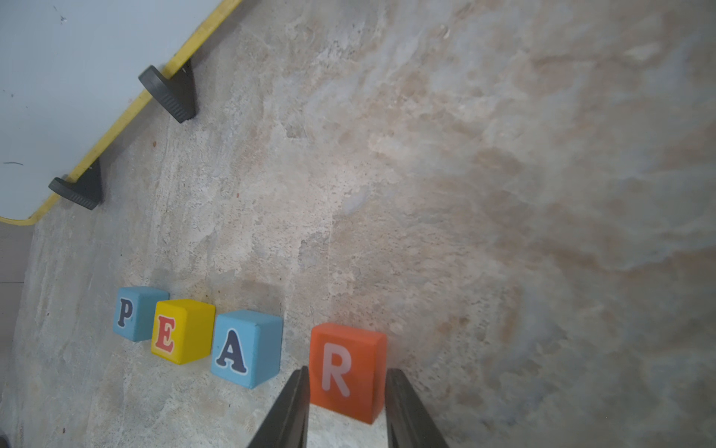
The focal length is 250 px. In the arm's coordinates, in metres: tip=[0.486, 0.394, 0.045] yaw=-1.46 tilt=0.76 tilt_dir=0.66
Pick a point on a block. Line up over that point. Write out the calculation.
Block: at (250, 332)
Where the gripper would land: (347, 380)
Error right in the picture ~ -0.055 m
Error up in the picture ~ 0.011 m
Picture right, in the arm's axes = (cos(yaw), sin(yaw)) = (cos(-1.46), sin(-1.46)) = (0.111, -0.994)
Picture up, in the arm's axes = (-sin(yaw), cos(yaw)) = (0.994, 0.111)
Move = error right * picture right + error up * picture up = -0.055 * (0.111, -0.994) + 0.011 * (0.994, 0.111) = (0.005, 0.056) m
Goal = tip + move = (0.486, 0.394) + (0.005, 0.056) = (0.491, 0.450) m
Distance to move = sqrt(0.005**2 + 0.056**2) = 0.056 m
Lined up before moving (within 0.02 m)? 0.056 >= 0.02, so no
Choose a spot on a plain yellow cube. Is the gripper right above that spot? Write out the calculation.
Plain yellow cube: at (182, 333)
Where the gripper would land: (347, 380)
Error right in the picture ~ -0.109 m
Error up in the picture ~ 0.006 m
Picture right, in the arm's axes = (cos(yaw), sin(yaw)) = (cos(-1.46), sin(-1.46)) = (0.111, -0.994)
Picture up, in the arm's axes = (-sin(yaw), cos(yaw)) = (0.994, 0.111)
Move = error right * picture right + error up * picture up = -0.109 * (0.111, -0.994) + 0.006 * (0.994, 0.111) = (-0.006, 0.109) m
Goal = tip + move = (0.486, 0.394) + (-0.006, 0.109) = (0.480, 0.503) m
Distance to move = sqrt((-0.006)**2 + 0.109**2) = 0.109 m
Lined up (within 0.02 m)? 0.109 >= 0.02, so no
